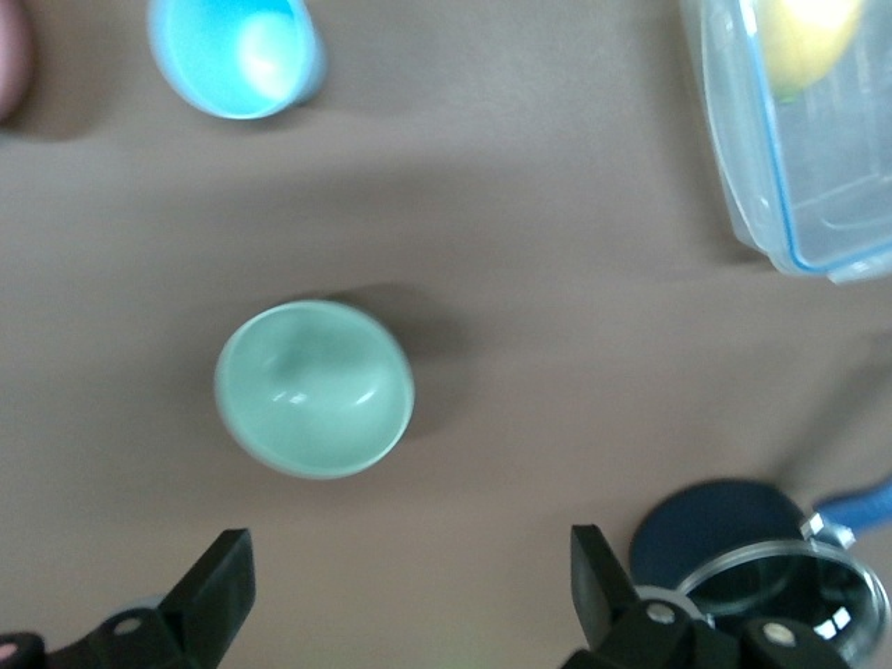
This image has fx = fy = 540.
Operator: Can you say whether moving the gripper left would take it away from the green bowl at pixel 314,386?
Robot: No
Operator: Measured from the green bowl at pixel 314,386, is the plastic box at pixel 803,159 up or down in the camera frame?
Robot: Up
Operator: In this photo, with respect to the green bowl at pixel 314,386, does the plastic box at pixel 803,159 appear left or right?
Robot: Right
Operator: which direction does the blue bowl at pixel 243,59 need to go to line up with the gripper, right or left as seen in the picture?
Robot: Right
